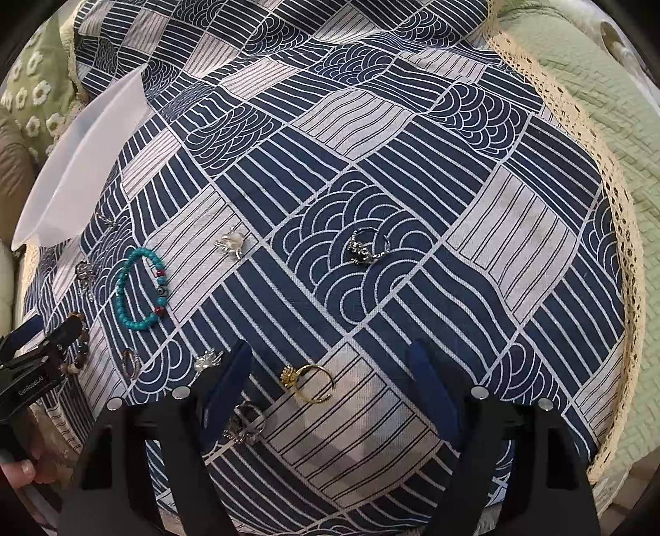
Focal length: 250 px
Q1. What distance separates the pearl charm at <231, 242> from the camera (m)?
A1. 0.140 metres

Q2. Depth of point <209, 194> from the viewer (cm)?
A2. 16.3 centimetres

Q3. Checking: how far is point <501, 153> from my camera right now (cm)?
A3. 13.6 centimetres

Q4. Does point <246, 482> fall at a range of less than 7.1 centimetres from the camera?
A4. no

